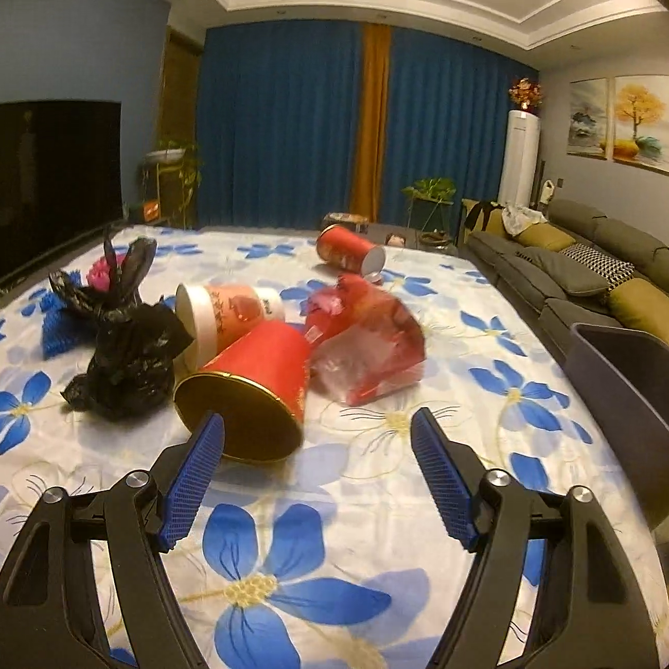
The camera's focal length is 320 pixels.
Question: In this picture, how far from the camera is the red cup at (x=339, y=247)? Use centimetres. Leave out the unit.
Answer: 45.1

